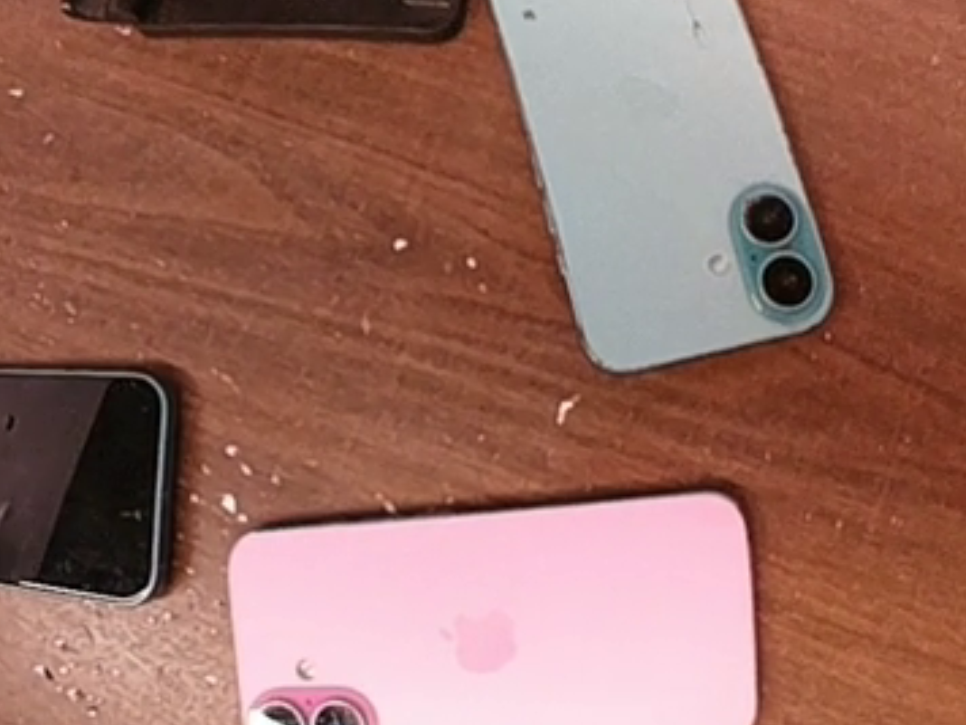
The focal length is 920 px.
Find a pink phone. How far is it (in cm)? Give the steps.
Location: (573, 634)
Edges: (236, 661), (752, 617)
Size in the image = √((752 - 236)² + (661 - 617)²) = 518 px
Real size ≈ 14.5 cm
Depth = focal length × real size / size in the image = 920 × 14.5 / 518 = 25.8 cm
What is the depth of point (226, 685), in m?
0.269
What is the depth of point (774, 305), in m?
0.225
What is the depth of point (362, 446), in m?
0.262
